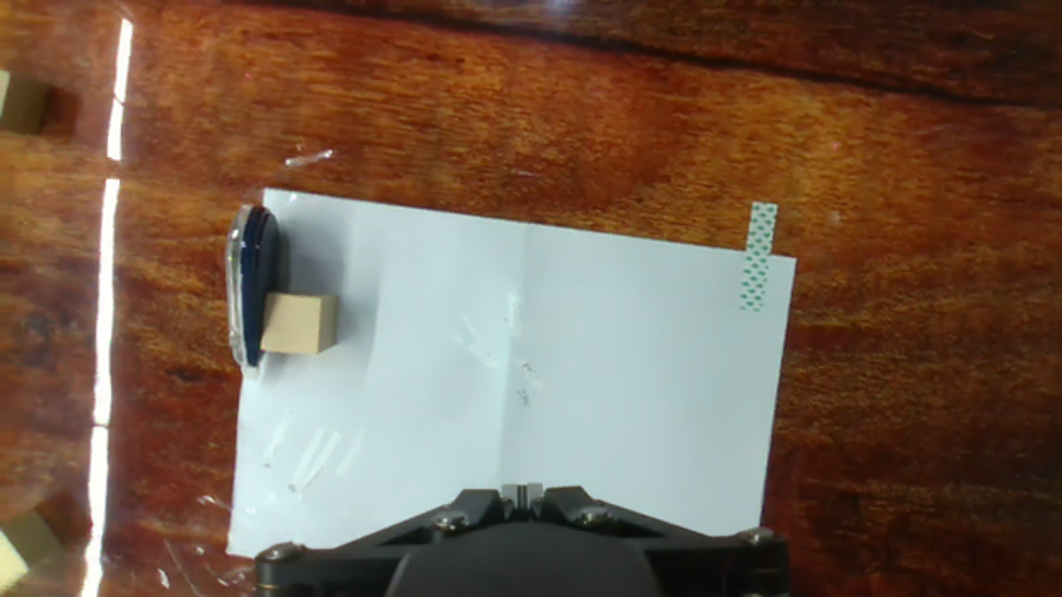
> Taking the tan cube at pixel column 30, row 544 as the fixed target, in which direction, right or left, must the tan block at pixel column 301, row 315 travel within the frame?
Left.
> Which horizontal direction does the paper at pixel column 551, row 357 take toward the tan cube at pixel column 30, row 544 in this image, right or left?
Left.
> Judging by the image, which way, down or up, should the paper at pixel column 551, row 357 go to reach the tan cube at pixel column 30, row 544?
Down.
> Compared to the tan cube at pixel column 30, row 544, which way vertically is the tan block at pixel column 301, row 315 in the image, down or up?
Up.
